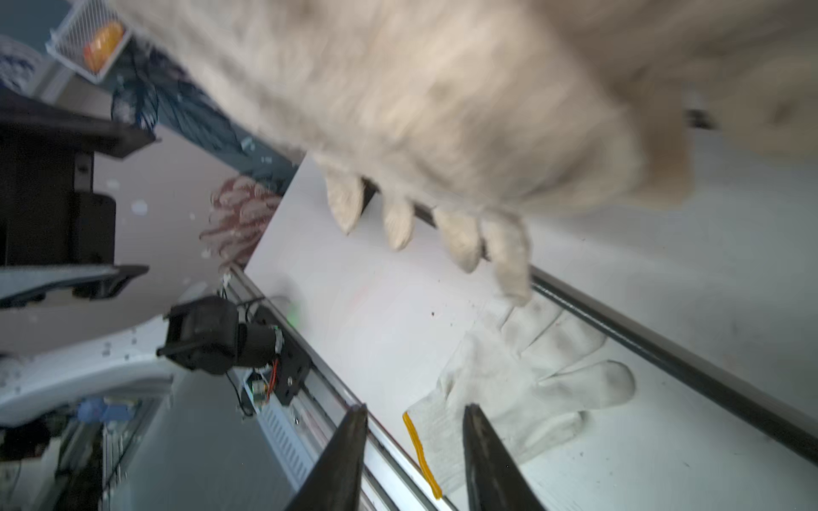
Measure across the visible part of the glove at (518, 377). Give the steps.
Actual span ≈ 19.8 cm
Edge pixels: (415, 447), (593, 328)
Span in the image = √((593 - 415)² + (447 - 328)²) = 214 px
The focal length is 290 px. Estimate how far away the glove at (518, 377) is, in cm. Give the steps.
Distance = focal length · actual span / span in the image = 290 · 19.8 / 214 = 26.8 cm
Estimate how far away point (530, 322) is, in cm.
27.3
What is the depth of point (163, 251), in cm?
60.8
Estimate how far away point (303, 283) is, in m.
0.512
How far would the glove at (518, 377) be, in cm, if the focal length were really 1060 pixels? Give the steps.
Distance = focal length · actual span / span in the image = 1060 · 19.8 / 214 = 98.1 cm
